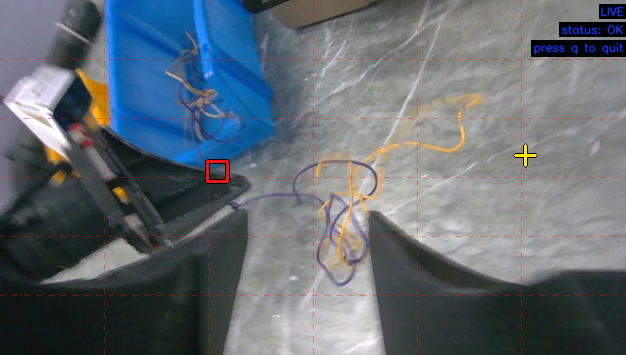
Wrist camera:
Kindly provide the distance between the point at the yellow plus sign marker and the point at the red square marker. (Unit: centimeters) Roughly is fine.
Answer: 26 cm
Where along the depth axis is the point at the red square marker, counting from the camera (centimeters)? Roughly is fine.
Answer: 27 cm
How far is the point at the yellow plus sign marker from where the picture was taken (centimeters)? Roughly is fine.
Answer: 27 cm
